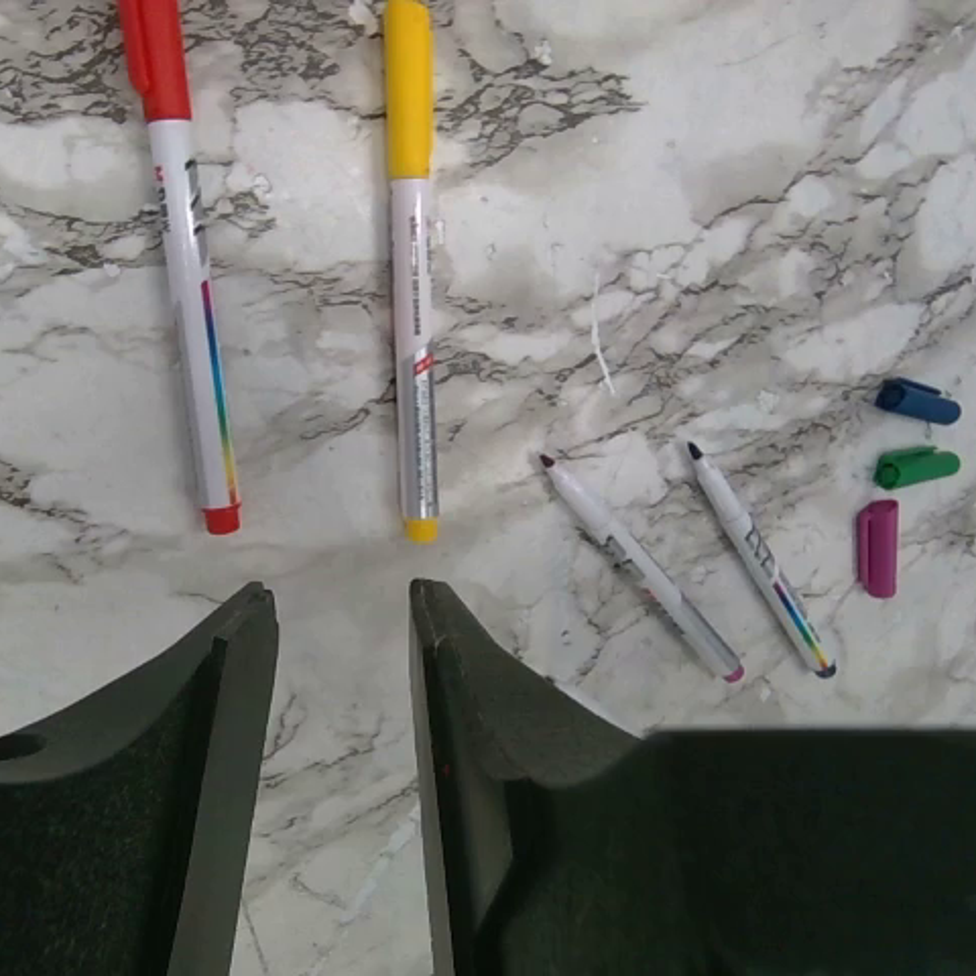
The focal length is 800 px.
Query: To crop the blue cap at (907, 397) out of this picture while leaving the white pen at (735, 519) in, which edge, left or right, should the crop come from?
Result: right
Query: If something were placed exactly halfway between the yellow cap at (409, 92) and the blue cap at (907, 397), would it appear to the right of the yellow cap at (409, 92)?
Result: yes
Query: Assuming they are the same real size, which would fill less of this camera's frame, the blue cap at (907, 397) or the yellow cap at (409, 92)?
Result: the blue cap
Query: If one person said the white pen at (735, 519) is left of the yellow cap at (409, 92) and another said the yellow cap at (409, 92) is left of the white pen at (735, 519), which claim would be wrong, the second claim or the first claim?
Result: the first claim
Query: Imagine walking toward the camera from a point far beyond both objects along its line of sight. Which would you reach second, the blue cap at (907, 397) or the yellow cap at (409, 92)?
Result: the yellow cap
